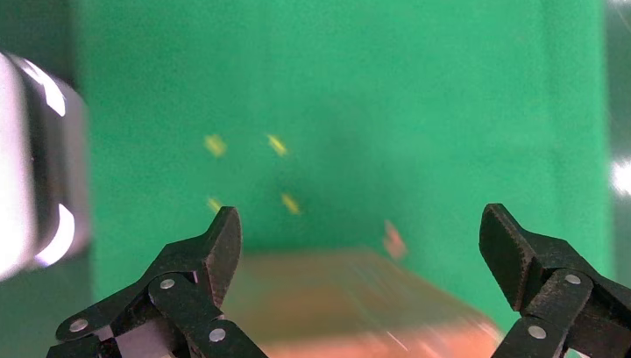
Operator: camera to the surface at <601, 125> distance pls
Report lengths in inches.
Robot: 16.1
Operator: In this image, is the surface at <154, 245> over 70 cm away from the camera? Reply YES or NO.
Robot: NO
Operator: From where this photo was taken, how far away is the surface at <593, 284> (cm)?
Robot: 9.7
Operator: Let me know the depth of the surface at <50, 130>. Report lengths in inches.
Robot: 15.5
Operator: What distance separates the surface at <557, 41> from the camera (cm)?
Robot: 40.7
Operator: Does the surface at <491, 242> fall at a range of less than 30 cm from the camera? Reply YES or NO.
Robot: YES
